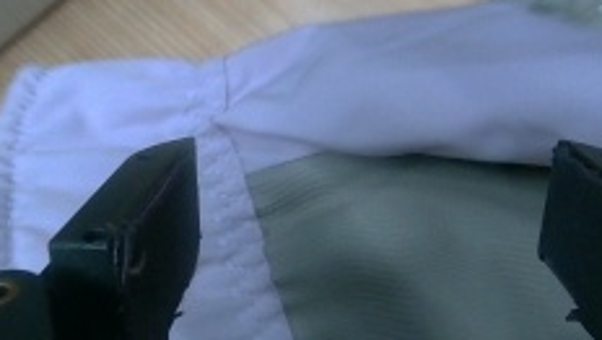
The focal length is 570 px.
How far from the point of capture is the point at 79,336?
70mm

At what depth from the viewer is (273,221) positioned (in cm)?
12.1

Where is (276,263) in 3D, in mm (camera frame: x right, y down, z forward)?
(-5, 20, 120)

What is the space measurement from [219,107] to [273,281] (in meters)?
0.049

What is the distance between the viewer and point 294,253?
4.80 inches

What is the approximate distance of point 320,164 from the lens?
135 mm

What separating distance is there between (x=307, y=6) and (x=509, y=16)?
80 millimetres

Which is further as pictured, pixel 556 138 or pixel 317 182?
pixel 317 182

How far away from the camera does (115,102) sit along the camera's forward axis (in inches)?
5.70

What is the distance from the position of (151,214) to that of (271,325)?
0.058m

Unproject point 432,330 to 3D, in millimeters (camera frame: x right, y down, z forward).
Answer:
(29, 36, 126)

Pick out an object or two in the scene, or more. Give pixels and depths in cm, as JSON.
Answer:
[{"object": "lilac glove", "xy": [390, 102], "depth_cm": 12.8}]

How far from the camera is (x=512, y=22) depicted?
0.129 m

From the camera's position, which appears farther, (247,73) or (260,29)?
(260,29)

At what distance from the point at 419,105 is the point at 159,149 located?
0.197 feet

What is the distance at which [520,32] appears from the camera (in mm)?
122

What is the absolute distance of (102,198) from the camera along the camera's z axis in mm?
79

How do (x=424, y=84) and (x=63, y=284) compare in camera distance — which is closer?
(x=63, y=284)
